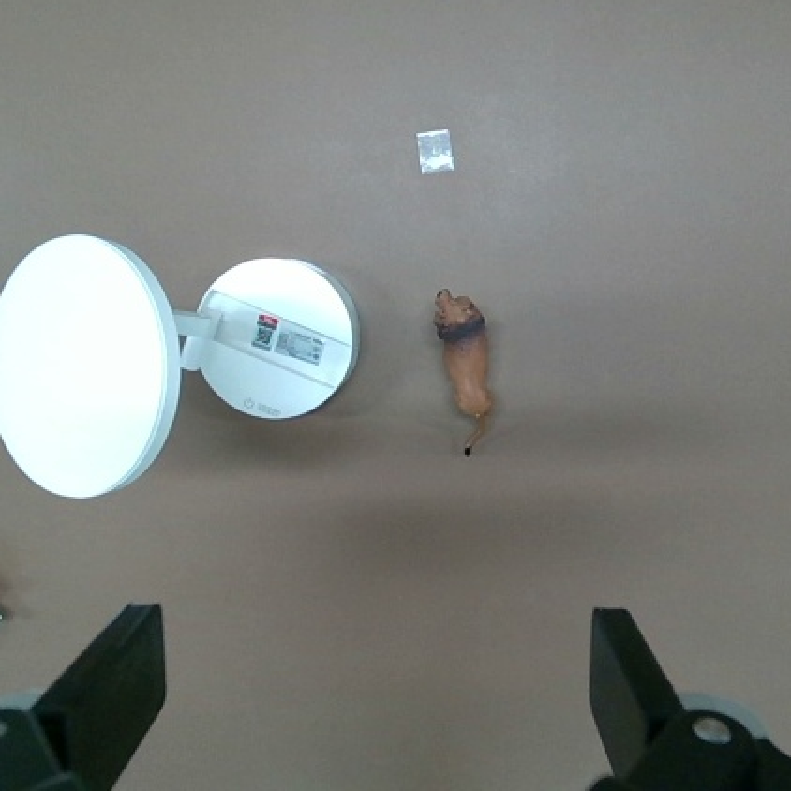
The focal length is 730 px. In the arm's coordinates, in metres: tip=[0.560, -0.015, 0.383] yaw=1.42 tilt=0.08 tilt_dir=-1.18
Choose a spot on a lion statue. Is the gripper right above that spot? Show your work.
Lion statue: pixel (467, 372)
Spot straight below the gripper: (446, 372)
Gap right in the picture: about 0.015 m
Gap up in the picture: about 0.001 m
Picture right, in the arm's axes = (cos(yaw), sin(yaw)) = (cos(1.42), sin(1.42)) = (0.150, 0.989)
Picture up, in the arm's axes = (-sin(yaw), cos(yaw)) = (-0.989, 0.150)
Move = gap right * picture right + gap up * picture up = 0.015 * (0.150, 0.989) + 0.001 * (-0.989, 0.150) = (0.001, 0.015) m
Goal = tip + move = (0.560, -0.015) + (0.001, 0.015) = (0.561, 0.000) m
Distance to move = sqrt(0.001^2 + 0.015^2) = 0.015 m
Lined up (within 0.02 m)? 0.015 < 0.02, so yes
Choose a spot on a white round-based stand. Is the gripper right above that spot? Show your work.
White round-based stand: pixel (280, 338)
Spot straight below the gripper: (446, 372)
Gap right in the picture: about -0.122 m
Gap up in the picture: about 0.024 m
Picture right, in the arm's axes = (cos(yaw), sin(yaw)) = (cos(1.42), sin(1.42)) = (0.150, 0.989)
Picture up, in the arm's axes = (-sin(yaw), cos(yaw)) = (-0.989, 0.150)
Move = gap right * picture right + gap up * picture up = -0.122 * (0.150, 0.989) + 0.024 * (-0.989, 0.150) = (-0.042, -0.117) m
Goal = tip + move = (0.560, -0.015) + (-0.042, -0.117) = (0.518, -0.132) m
Distance to move = sqrt((-0.042)^2 + (-0.117)^2) = 0.124 m
Lined up (within 0.02 m)? 0.124 >= 0.02, so no
